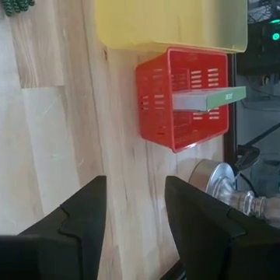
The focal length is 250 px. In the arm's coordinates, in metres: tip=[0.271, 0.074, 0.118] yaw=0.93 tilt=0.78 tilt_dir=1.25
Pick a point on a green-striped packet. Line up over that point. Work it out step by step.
Green-striped packet: at (210, 99)
Spot straight below the gripper: (11, 147)
Offset right in the image ≈ 0.177 m
Offset up in the image ≈ 0.042 m
Image right, in the arm's axes = (cos(yaw), sin(yaw)) = (cos(0.93), sin(0.93)) = (0.598, 0.802)
Image up, in the arm's axes = (-sin(yaw), cos(yaw)) = (-0.802, 0.598)
Move = offset right × image right + offset up × image up = 0.177 × (0.598, 0.802) + 0.042 × (-0.802, 0.598) = (0.072, 0.167) m
Target = tip + move = (0.271, 0.074) + (0.072, 0.167) = (0.343, 0.241) m
Length of the move = √(0.072² + 0.167²) = 0.182 m
Lined up already (within 0.02 m)? 0.182 ≥ 0.02, so no
